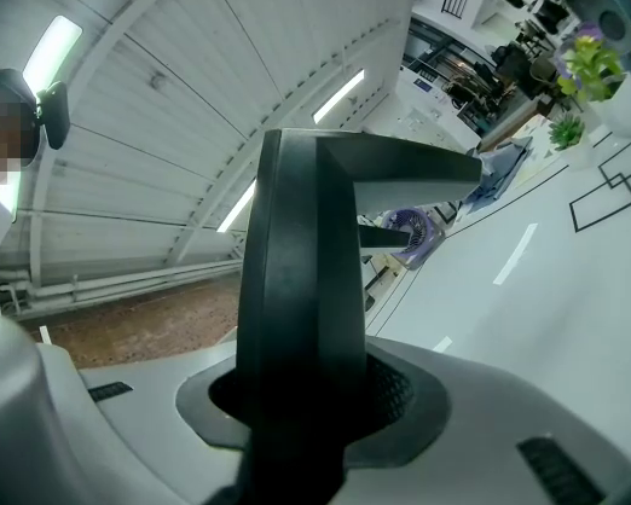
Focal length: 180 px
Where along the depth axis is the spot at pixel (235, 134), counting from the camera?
1574 mm.
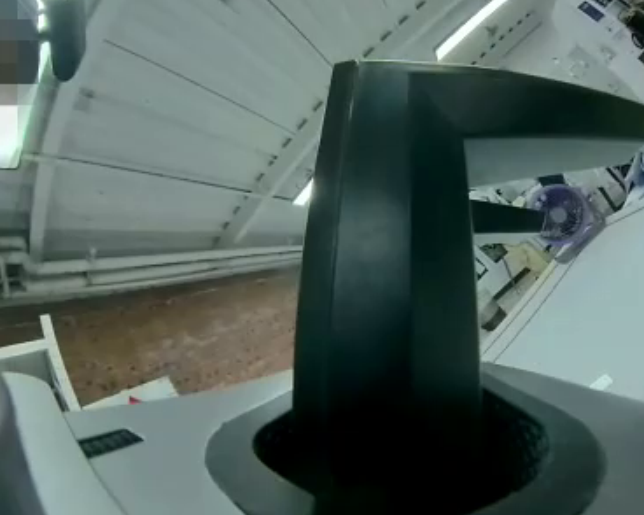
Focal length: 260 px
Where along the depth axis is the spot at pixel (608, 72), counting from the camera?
1316 mm.
